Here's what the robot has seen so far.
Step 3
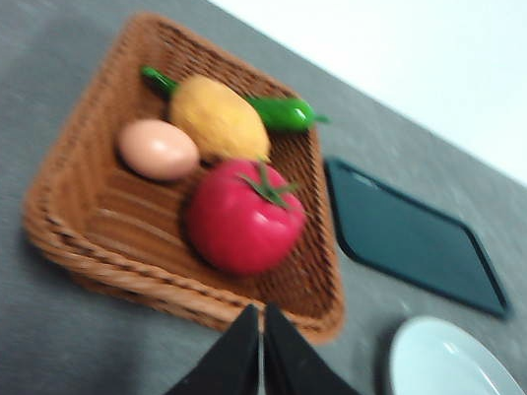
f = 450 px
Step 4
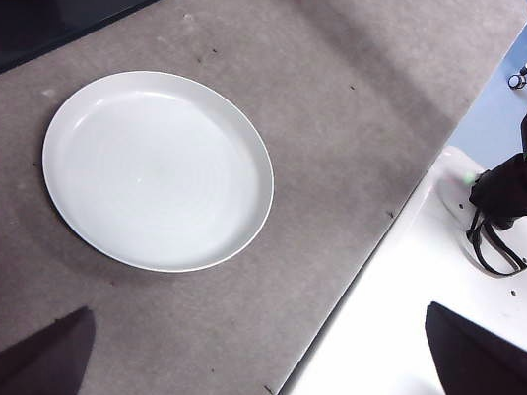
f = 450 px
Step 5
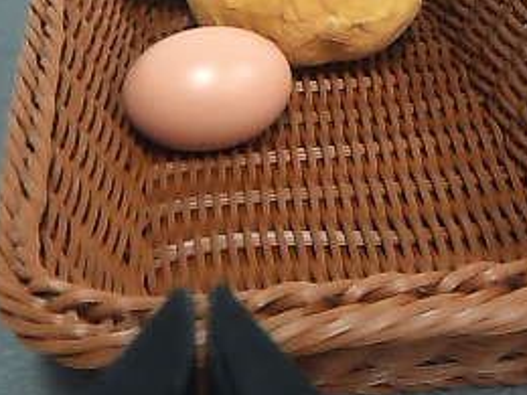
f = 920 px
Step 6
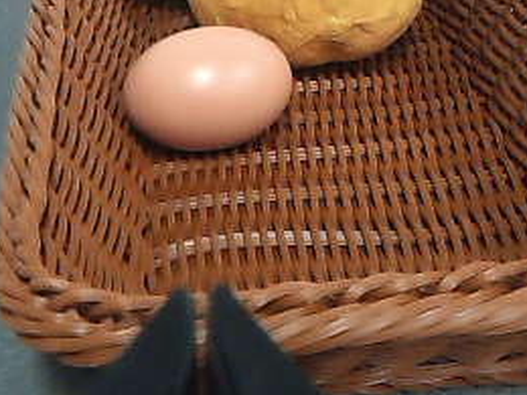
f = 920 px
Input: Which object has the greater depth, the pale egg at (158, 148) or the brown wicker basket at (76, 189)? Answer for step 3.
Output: pale egg
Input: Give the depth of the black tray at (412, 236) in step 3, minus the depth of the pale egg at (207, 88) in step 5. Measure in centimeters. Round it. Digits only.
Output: 23
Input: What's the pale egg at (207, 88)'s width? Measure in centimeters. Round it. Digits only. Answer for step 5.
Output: 6
